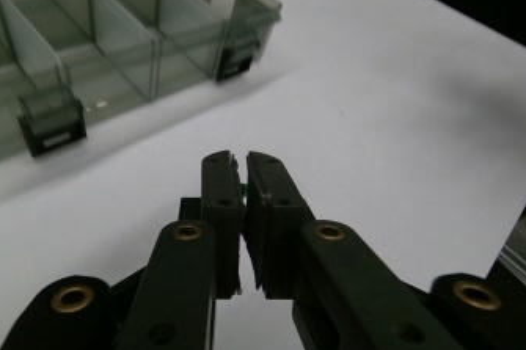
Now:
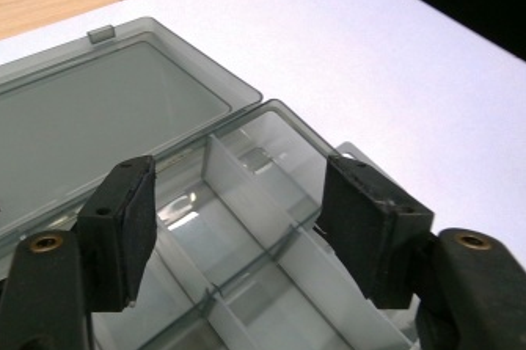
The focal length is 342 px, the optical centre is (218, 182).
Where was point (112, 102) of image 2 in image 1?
out of view
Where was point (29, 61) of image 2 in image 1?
out of view
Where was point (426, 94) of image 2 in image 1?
out of view
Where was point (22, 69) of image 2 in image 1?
out of view
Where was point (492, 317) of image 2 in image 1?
on the gripper
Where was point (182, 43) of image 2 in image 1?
out of view
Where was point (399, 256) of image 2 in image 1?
on the gripper
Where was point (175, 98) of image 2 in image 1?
out of view
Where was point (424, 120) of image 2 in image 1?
out of view
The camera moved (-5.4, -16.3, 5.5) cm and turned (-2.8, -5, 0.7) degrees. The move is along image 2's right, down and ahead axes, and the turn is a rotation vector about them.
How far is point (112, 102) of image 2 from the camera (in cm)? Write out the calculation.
In image 1: out of view, so can't triangulate
Estimated depth ≈ 22.5 cm
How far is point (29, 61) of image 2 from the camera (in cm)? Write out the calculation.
In image 1: out of view, so can't triangulate
Estimated depth ≈ 23.5 cm
